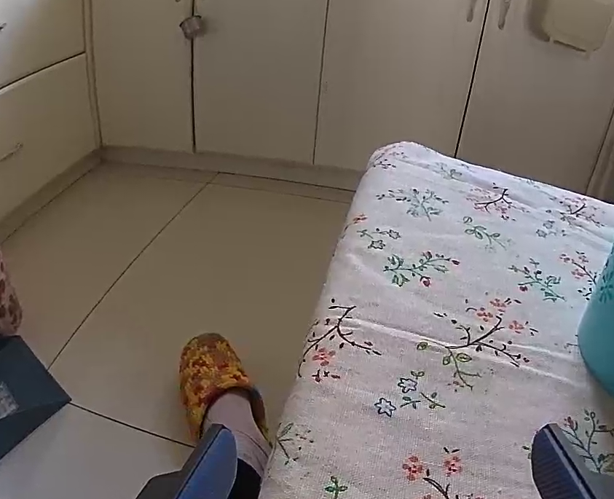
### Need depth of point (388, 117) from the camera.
110.7 centimeters

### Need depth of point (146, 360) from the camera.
75.4 centimeters

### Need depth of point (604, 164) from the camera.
95.1 centimeters

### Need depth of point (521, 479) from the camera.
15.5 centimeters

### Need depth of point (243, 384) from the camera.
59.0 centimeters

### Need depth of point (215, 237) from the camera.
107.5 centimeters

